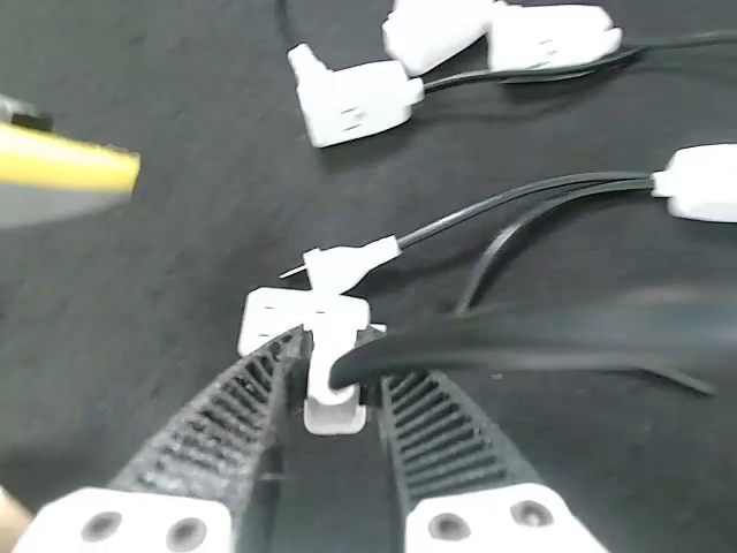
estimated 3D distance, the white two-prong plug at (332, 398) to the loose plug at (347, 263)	10.7cm
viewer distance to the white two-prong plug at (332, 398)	11.8cm
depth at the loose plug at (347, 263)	22.0cm
